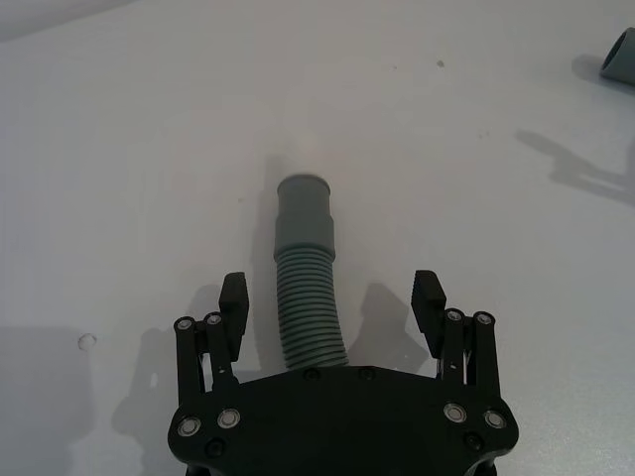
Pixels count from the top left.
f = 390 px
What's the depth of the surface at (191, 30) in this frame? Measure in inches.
10.6 in
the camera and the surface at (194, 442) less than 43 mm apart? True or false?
false
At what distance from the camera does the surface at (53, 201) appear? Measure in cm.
20.0 cm
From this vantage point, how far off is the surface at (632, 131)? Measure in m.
0.259 m
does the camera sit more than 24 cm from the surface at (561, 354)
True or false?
false
